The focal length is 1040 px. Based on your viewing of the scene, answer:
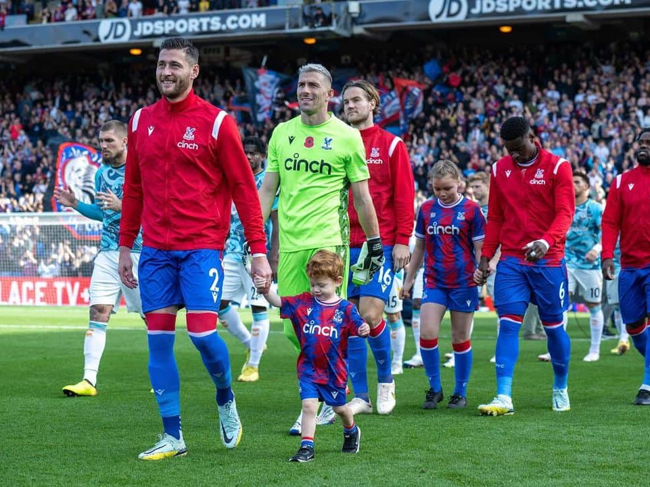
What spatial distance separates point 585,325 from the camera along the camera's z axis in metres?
19.1

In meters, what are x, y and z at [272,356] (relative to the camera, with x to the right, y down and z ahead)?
(-0.68, 1.46, 13.36)

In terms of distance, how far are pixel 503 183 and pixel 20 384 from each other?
4.98 m

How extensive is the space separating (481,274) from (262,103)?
1101 inches

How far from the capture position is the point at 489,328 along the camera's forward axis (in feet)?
61.2

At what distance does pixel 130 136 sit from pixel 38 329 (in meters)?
12.1

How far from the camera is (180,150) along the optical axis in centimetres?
608

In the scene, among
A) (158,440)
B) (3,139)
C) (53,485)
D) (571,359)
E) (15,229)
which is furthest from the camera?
(3,139)

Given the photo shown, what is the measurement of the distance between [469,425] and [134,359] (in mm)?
6382

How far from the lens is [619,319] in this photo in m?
15.8

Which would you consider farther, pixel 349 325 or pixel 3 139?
pixel 3 139

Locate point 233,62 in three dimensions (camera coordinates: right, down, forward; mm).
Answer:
(-3516, -6929, 39770)

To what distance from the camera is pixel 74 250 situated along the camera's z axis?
2558 centimetres

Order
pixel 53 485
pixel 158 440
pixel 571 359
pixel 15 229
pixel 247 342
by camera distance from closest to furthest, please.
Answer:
pixel 53 485, pixel 158 440, pixel 247 342, pixel 571 359, pixel 15 229

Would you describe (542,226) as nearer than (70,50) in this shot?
Yes

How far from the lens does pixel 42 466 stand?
227 inches

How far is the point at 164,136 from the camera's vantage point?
612 centimetres

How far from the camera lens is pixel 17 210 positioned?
31975mm

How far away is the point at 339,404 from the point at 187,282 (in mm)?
1141

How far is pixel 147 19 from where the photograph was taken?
37004mm

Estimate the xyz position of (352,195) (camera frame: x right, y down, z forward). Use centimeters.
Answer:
(20, -35, 749)

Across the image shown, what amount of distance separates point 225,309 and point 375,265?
3.76m

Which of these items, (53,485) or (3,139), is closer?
(53,485)
